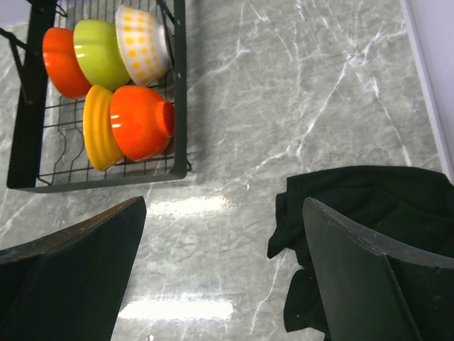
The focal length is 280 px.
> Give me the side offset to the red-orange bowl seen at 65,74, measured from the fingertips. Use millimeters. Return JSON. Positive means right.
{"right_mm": -255}
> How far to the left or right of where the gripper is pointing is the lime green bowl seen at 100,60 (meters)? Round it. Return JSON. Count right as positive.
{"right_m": -0.19}
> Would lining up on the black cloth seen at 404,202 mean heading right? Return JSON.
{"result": true}
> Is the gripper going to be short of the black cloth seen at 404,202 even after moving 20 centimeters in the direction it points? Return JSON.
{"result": false}
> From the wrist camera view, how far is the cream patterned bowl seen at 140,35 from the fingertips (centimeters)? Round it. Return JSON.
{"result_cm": 33}
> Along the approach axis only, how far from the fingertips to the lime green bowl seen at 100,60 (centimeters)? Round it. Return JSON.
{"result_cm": 30}
